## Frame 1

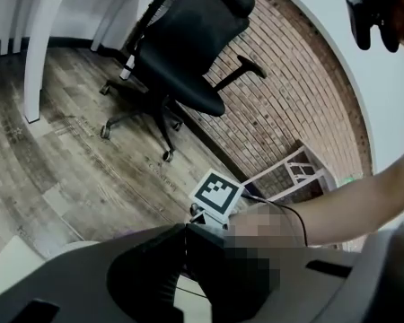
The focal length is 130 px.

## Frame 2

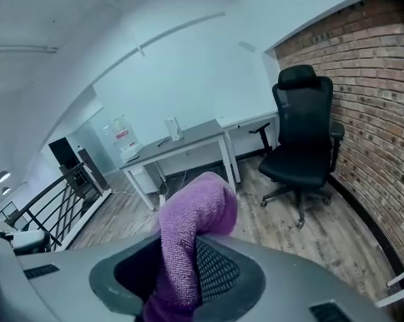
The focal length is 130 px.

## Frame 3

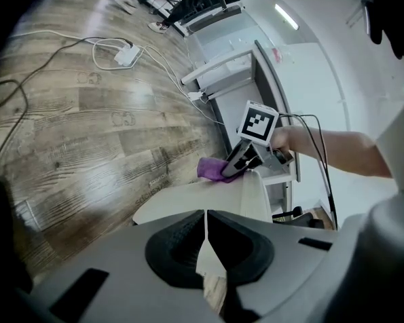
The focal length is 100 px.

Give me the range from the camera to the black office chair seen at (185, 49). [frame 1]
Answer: About 67.7 centimetres from the camera.
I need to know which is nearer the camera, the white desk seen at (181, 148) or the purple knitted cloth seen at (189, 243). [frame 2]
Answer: Going with the purple knitted cloth.
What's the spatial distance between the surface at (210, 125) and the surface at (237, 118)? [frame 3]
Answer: Approximately 49.0 centimetres.
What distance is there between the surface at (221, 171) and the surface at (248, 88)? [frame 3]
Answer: ~152.6 centimetres
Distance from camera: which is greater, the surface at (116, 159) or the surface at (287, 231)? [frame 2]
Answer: The surface at (116, 159) is more distant.
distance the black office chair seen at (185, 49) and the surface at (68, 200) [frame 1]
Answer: ~96.0 centimetres
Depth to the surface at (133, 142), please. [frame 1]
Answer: The camera is 69.4 centimetres from the surface at (133, 142).
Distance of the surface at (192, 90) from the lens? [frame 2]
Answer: Close to 160.0 centimetres.
